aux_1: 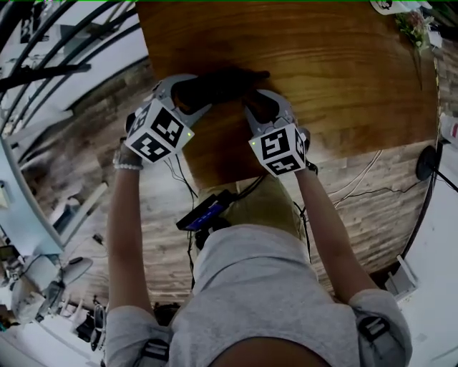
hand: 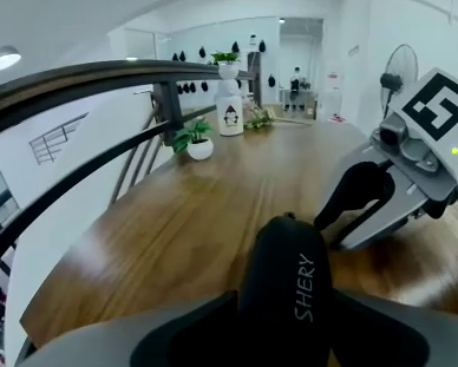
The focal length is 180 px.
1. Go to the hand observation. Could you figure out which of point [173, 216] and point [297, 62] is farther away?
Point [297, 62]
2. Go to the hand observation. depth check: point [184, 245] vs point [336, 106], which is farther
Point [336, 106]
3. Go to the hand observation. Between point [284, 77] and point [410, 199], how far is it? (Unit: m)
5.97 m
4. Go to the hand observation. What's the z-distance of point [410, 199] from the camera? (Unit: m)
0.10 m
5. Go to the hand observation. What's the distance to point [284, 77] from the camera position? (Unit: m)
4.90 m
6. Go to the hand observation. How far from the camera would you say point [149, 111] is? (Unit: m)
2.47 m
